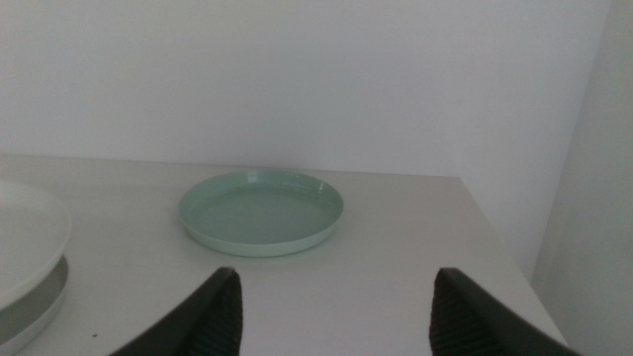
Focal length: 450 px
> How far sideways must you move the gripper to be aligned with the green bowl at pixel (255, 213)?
The lateral move that lines the hand up with the green bowl at pixel (255, 213) is 78 millimetres left.
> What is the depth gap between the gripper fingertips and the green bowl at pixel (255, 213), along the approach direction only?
The forward distance from the fingertips along the gripper's axis to the green bowl at pixel (255, 213) is 381 millimetres.
